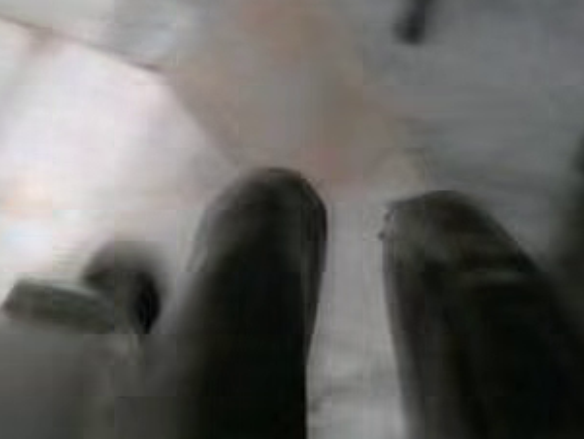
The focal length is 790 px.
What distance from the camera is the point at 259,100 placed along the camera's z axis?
661mm

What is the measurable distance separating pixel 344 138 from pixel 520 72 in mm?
172

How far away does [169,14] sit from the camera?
64.1 cm

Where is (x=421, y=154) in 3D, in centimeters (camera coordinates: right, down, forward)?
(11.3, -5.8, 68.5)

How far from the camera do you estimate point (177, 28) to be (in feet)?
2.109

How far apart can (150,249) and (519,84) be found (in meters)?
0.354

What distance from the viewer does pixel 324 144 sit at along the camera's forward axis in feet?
2.205

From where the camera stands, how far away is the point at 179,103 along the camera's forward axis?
0.650 m

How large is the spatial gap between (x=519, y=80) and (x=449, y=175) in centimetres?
10.7

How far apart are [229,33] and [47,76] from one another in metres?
0.153

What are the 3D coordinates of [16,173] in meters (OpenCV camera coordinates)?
(-0.225, -0.038, 0.635)

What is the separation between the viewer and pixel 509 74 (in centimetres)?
68.9

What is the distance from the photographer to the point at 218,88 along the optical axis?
25.77 inches

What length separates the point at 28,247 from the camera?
0.641 m

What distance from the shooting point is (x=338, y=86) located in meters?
0.669

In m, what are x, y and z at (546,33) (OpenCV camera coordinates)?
(0.229, -0.168, 0.695)

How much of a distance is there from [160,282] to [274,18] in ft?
0.793
